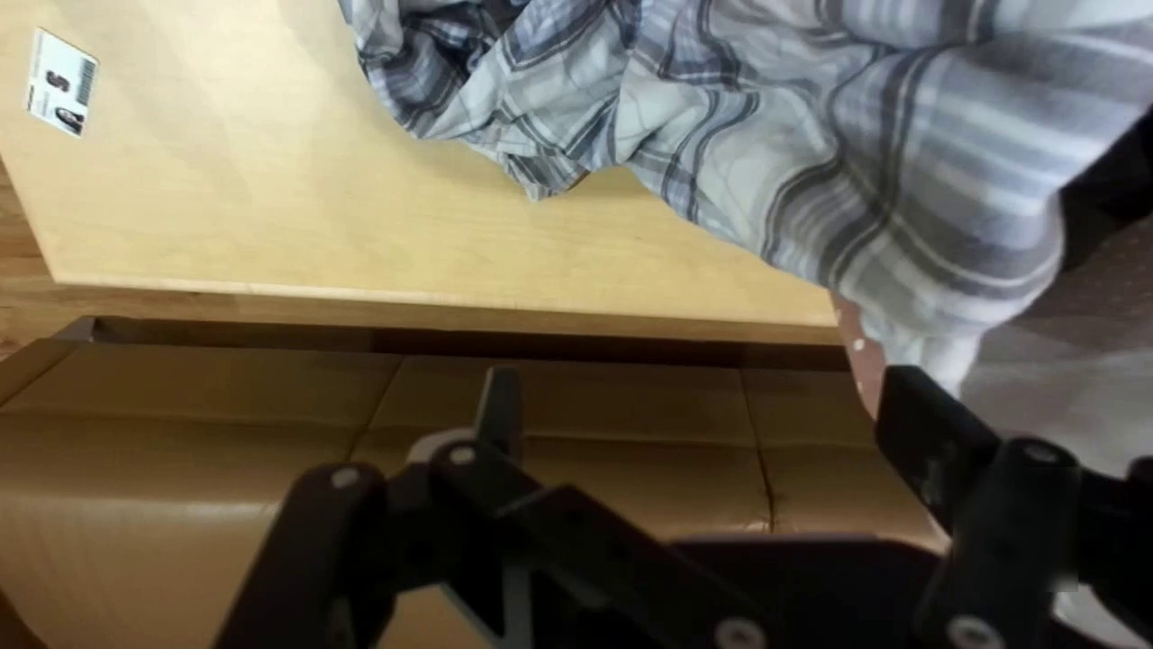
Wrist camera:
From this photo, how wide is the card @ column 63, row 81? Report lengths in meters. approximately 0.059 meters
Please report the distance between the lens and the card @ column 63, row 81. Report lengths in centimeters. approximately 61.0 centimeters
